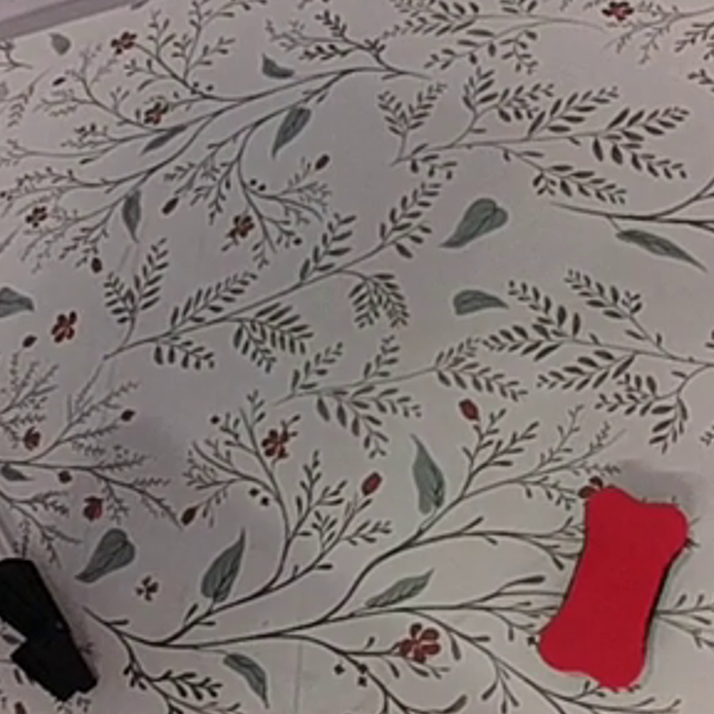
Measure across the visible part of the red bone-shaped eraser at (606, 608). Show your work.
Actual size ≈ 6.3 cm
Edges: (585, 672), (641, 505)
Size in pixels = sqrt((641 - 585)^2 + (672 - 505)^2) = 176 px
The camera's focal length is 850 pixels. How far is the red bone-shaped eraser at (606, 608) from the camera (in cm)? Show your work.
Depth = focal length * actual size / size in pixels = 850 * 6.3 / 176 = 30.4 cm
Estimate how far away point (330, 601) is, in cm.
32.9
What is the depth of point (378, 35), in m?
0.432
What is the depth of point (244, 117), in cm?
43.0
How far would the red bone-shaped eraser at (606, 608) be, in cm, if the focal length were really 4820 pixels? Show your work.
Depth = focal length * actual size / size in pixels = 4820 * 6.3 / 176 = 172.5 cm
